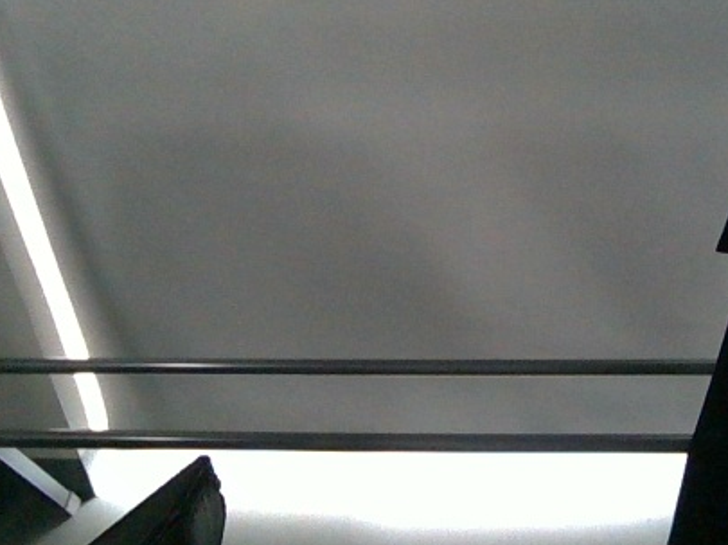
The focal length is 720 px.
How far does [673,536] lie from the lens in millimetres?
850

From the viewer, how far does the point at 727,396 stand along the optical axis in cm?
74.3

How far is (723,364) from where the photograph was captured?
2.433 ft

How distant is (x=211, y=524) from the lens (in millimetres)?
97
